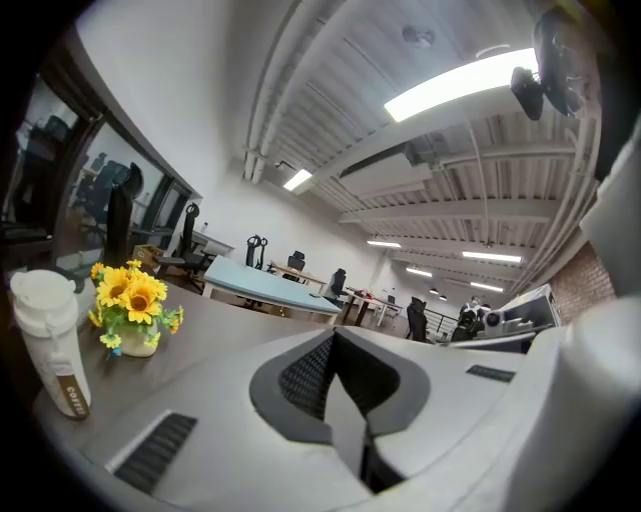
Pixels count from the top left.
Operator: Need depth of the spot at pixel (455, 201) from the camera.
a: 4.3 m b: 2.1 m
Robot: b
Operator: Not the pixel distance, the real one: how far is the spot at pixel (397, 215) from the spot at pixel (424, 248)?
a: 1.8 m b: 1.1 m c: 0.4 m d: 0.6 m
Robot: a
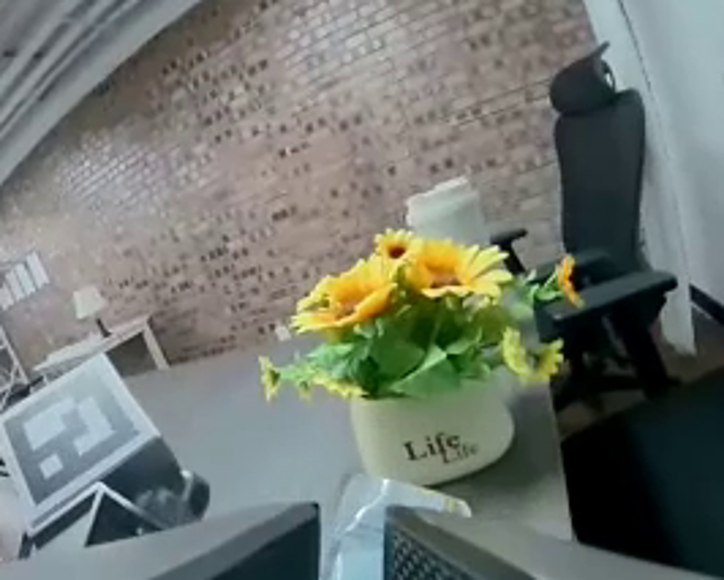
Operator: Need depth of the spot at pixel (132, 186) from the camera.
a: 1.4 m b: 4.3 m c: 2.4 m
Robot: c
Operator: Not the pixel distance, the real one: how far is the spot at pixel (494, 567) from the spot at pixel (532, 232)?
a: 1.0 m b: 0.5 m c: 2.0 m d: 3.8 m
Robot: c
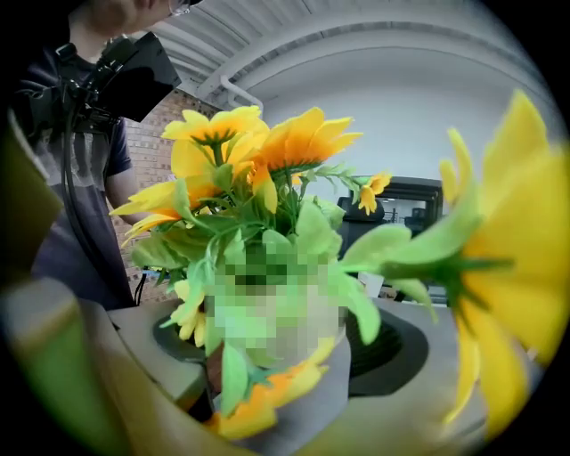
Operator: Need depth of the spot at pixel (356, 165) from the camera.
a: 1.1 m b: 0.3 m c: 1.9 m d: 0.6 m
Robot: a
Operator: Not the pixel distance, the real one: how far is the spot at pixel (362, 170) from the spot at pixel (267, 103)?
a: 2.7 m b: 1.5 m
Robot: b
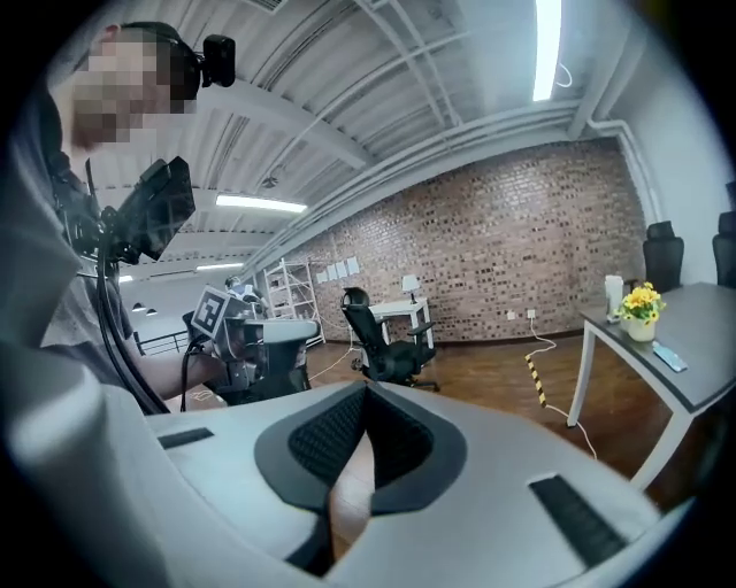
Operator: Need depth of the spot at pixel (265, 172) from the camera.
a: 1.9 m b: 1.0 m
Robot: a
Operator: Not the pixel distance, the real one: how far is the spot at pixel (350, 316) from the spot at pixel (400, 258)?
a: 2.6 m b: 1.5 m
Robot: b
